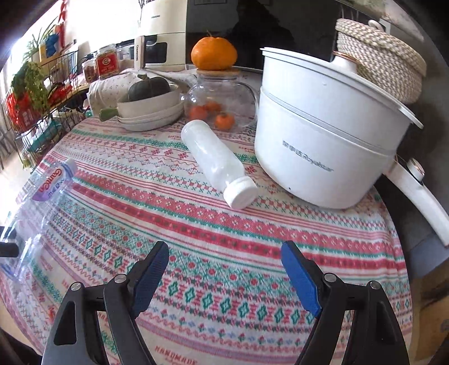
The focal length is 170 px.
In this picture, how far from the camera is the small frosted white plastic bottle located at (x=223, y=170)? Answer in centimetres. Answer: approx. 19.2 cm
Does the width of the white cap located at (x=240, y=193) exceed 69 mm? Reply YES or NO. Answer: NO
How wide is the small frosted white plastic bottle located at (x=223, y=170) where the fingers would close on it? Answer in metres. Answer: approx. 0.044 m
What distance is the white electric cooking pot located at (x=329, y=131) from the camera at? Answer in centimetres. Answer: approx. 13.4 cm
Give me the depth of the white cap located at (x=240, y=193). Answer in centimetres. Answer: approx. 18.2 cm
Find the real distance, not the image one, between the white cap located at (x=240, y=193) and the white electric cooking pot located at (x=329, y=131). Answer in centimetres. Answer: approx. 11.2 cm
